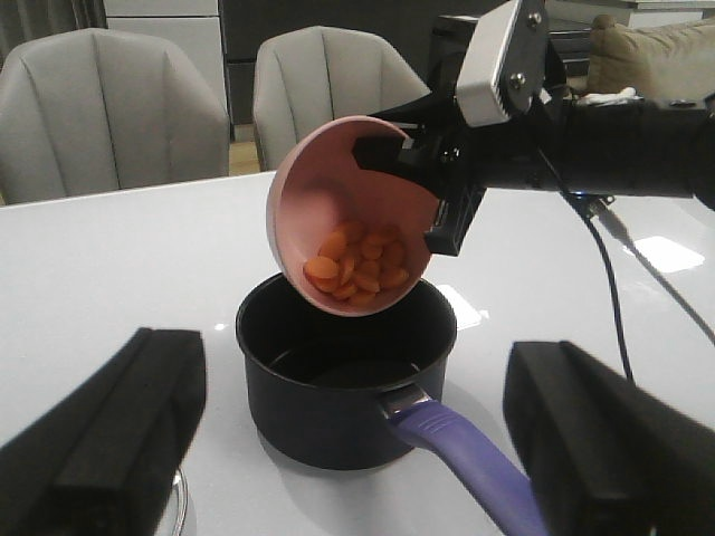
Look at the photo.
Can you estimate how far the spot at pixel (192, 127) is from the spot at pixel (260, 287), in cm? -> 88.0 cm
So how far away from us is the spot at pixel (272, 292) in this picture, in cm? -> 46.7 cm
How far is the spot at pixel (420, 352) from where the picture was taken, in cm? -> 47.6 cm
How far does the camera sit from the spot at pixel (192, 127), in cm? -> 123.3 cm
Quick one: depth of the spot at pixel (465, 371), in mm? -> 496 mm
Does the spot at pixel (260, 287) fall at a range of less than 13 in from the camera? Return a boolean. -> false
